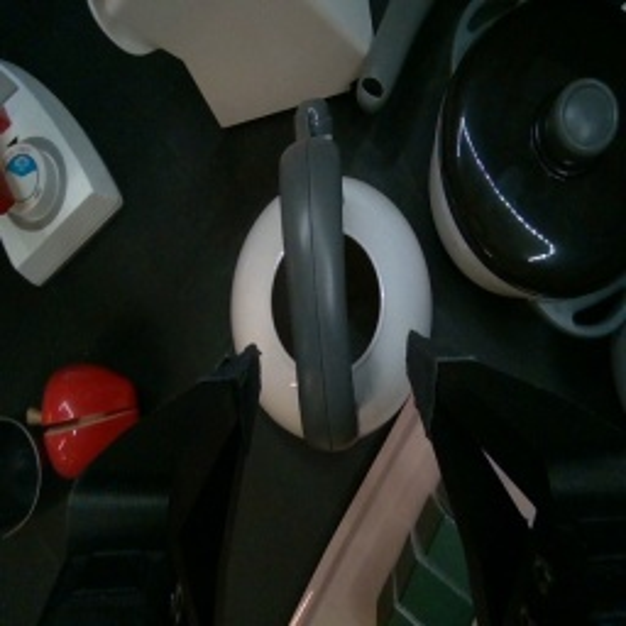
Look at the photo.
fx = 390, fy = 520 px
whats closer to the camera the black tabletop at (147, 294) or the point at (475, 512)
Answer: The point at (475, 512)
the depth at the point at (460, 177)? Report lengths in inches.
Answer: Around 7.3 in
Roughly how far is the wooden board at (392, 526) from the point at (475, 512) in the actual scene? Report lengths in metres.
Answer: Around 0.137 m
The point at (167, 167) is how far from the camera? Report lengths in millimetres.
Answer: Around 260 mm
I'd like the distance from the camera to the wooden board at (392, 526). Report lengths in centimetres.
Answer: Around 23.1 cm
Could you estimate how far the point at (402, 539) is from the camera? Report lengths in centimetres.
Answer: Around 23.0 cm
